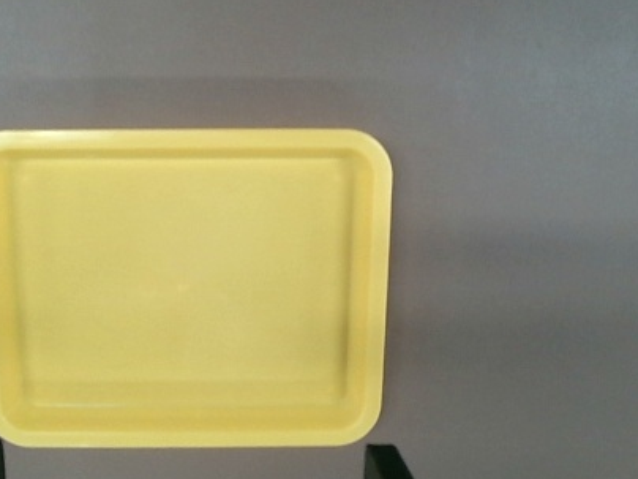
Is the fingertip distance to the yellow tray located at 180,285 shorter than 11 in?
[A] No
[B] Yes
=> A
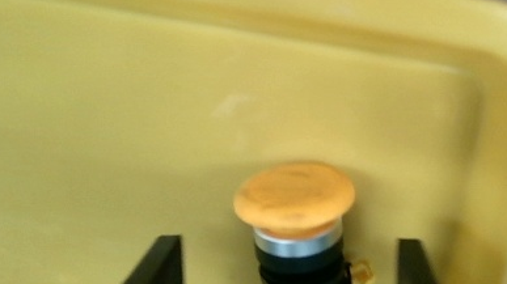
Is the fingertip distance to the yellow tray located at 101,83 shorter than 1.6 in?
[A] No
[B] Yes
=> A
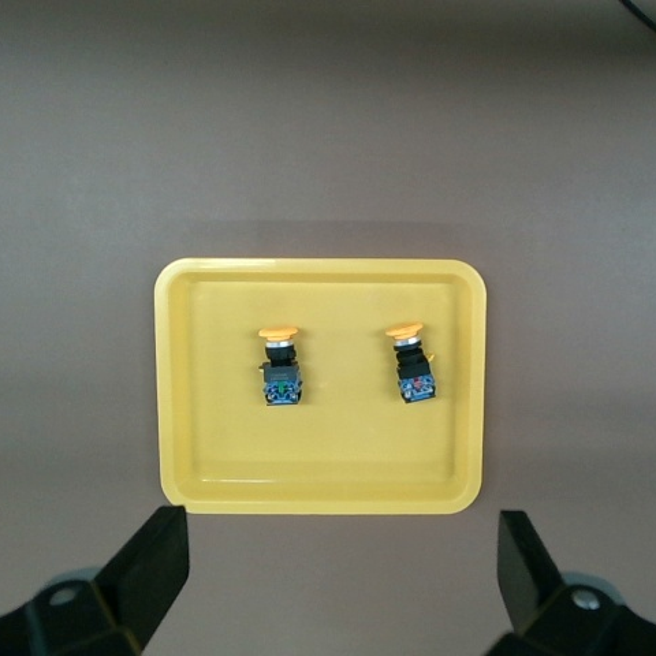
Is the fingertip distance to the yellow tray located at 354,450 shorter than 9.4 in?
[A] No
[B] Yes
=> A
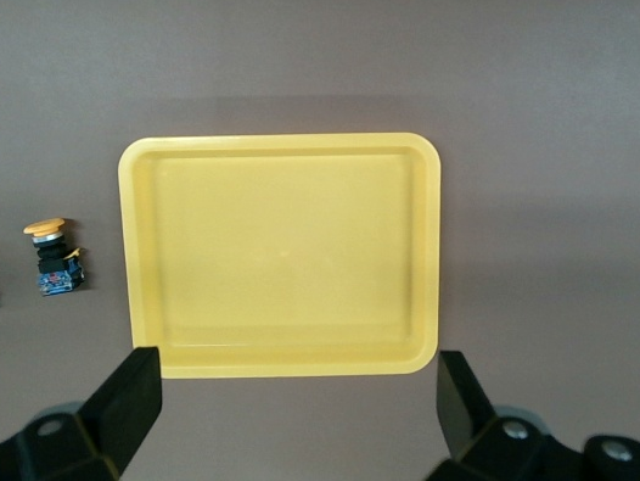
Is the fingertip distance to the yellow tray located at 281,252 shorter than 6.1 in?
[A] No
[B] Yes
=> A
